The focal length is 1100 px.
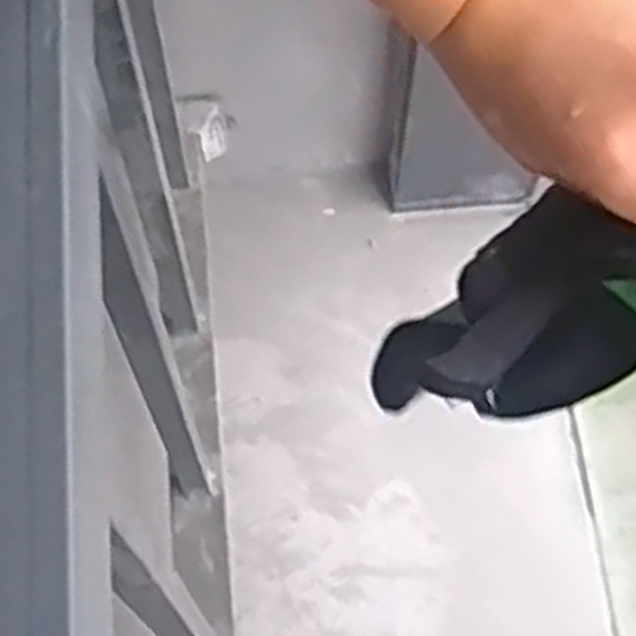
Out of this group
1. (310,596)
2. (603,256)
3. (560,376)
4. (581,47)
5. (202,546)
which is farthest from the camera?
(310,596)

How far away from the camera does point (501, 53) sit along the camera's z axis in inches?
13.70

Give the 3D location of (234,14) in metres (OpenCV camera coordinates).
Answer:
(-0.066, -0.240, 0.880)

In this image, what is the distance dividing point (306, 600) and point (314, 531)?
0.193ft

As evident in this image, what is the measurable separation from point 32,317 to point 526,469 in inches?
29.77

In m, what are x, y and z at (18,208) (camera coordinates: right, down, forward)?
(-0.070, -0.026, 0.262)

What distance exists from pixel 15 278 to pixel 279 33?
0.687 metres

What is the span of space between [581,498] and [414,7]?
0.668 m

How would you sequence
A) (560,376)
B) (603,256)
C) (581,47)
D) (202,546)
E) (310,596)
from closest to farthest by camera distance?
(581,47) → (603,256) → (560,376) → (202,546) → (310,596)

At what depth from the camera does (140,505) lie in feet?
2.702

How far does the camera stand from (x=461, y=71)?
0.361 meters

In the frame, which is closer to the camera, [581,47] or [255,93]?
[581,47]

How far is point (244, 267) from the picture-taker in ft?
3.434

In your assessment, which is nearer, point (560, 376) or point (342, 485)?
point (560, 376)

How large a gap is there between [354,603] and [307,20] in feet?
1.576

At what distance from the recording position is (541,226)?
432 mm

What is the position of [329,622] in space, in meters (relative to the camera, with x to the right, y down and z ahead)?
(0.010, 0.251, 0.907)

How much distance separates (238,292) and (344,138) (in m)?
0.174

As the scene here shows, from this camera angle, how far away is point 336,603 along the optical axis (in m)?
0.916

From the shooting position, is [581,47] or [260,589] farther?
[260,589]

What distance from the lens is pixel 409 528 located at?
946 millimetres

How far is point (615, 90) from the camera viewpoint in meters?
0.335

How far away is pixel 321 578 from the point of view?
3.032 ft
